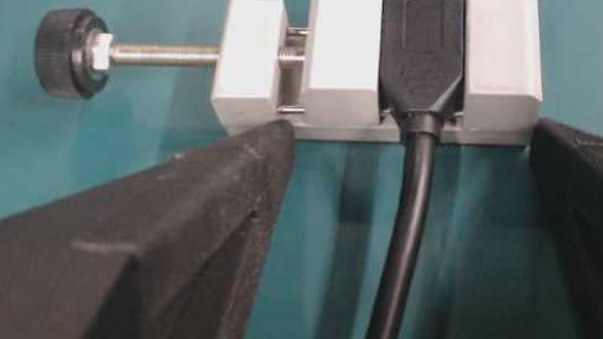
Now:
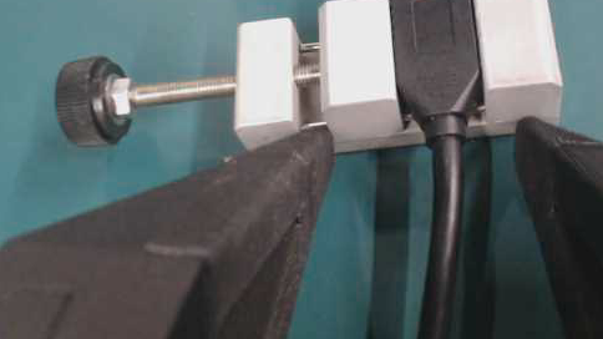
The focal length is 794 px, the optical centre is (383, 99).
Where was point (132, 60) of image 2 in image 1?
[117, 16]
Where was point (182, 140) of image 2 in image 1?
[158, 101]
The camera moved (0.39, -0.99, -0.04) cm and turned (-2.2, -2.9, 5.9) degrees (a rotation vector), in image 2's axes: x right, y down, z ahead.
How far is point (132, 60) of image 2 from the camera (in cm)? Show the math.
Same point in image 1: (117, 16)
Lens distortion: small
Without the rotation = (117, 16) rotated by (2.2, 2.9, -5.9) degrees = (151, 12)
Disparity in y = 12 - 60 = -48 px
Pixels from centre = 12 - 99 = -87 px
Depth = (focal length * move down - pixels from centre * move ahead) / disparity = (794 * (-0.99) - (-87) * (-0.04)) / (-48) = (-786.06 - 3.48) / (-48) = -789.54 / (-48) = 16.4 cm
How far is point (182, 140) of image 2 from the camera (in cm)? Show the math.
Same point in image 1: (158, 101)
Lens distortion: small
Without the rotation = (158, 101) rotated by (2.2, 2.9, -5.9) degrees = (201, 91)
Disparity in y = 91 - 140 = -49 px
Pixels from centre = 91 - 99 = -8 px
Depth = (focal length * move down - pixels from centre * move ahead) / disparity = (794 * (-0.99) - (-8) * (-0.04)) / (-49) = (-786.06 - 0.32) / (-49) = -786.38 / (-49) = 16.0 cm
